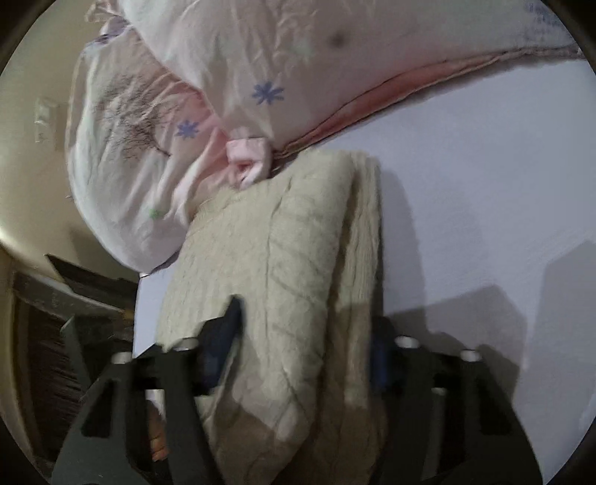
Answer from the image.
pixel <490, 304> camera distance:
2.9 inches.
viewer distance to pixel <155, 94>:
6.8 inches.
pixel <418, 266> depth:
4.1 inches.
